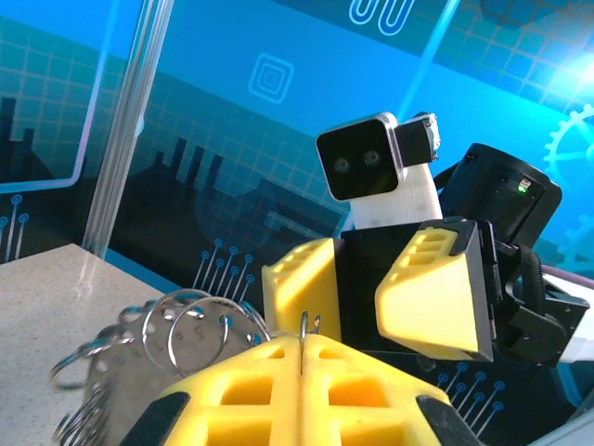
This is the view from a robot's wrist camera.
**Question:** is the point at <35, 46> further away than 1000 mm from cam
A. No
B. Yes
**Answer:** A.

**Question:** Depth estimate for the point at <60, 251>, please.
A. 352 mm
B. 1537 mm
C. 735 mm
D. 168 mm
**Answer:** C.

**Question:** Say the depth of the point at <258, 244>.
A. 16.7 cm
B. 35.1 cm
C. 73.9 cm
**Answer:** C.

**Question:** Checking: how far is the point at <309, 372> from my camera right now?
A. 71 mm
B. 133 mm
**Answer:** A.

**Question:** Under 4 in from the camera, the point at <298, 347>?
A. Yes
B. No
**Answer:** A.

